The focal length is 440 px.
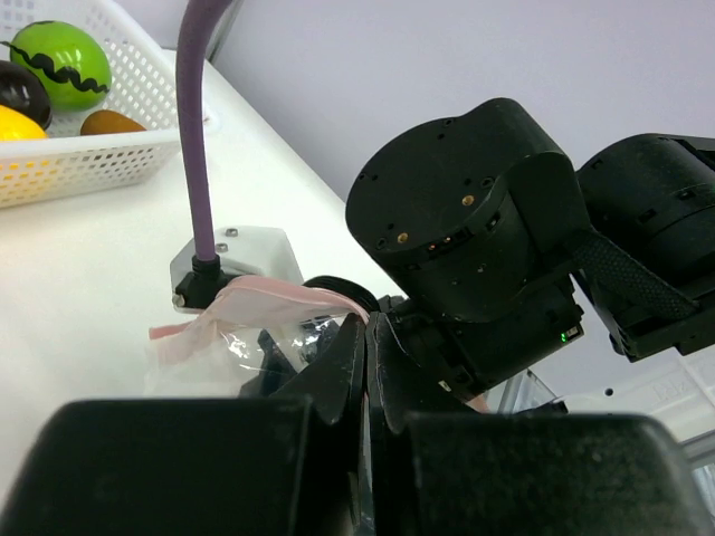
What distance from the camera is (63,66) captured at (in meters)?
0.41

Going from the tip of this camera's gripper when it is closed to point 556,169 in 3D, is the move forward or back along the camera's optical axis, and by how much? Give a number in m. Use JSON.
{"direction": "back", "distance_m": 0.022}

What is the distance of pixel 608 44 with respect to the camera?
1.729ft

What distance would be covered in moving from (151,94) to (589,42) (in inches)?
20.53

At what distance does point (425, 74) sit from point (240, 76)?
0.34 metres

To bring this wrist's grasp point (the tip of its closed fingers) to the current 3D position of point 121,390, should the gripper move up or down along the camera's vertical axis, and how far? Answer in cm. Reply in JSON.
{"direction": "down", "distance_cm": 7.2}

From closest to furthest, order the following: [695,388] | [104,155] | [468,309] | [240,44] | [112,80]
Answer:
1. [468,309]
2. [695,388]
3. [104,155]
4. [112,80]
5. [240,44]

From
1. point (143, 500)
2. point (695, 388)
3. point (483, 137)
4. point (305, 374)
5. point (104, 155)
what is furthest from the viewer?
point (104, 155)

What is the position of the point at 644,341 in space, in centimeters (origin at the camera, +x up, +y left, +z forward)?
(-2.6, -10.2, 15.7)

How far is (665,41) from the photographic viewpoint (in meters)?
0.50

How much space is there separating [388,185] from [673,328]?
112 mm

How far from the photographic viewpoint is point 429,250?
0.422ft

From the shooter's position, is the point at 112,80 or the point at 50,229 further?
the point at 112,80

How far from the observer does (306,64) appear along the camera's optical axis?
70.9cm

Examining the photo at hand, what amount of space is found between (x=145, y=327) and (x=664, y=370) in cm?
42.8

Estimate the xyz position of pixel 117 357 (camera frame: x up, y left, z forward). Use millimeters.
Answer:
(-70, 193, 340)

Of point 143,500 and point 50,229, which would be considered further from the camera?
point 50,229

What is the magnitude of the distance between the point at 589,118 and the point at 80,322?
60.8 centimetres

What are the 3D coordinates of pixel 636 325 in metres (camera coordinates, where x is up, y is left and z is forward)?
(-0.021, -0.102, 0.161)

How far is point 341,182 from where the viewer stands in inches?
29.30

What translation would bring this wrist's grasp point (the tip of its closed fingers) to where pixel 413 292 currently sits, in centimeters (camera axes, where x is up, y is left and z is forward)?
(1.1, -1.6, 0.1)

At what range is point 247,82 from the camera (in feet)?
2.52

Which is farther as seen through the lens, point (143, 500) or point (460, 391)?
point (460, 391)

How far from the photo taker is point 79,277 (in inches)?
14.27

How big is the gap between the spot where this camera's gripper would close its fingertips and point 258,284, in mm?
41

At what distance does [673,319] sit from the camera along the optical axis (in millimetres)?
152

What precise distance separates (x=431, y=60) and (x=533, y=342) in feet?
1.80
